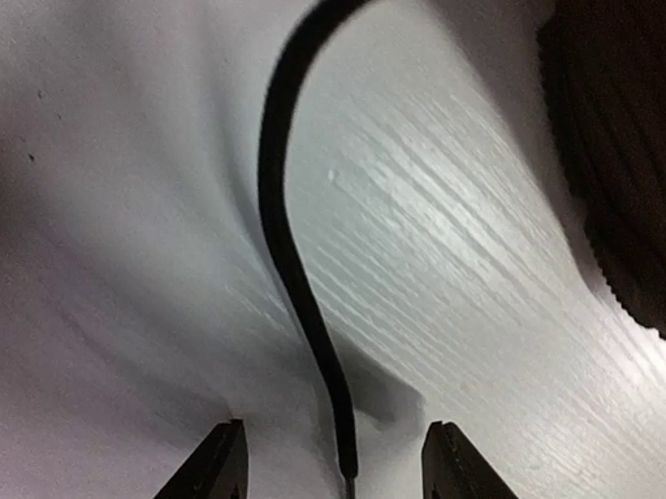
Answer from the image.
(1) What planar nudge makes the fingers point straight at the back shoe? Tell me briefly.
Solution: Roughly 6.0 centimeters to the right and 7.1 centimeters up.
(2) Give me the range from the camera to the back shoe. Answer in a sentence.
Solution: I'd estimate 6.9 centimeters.
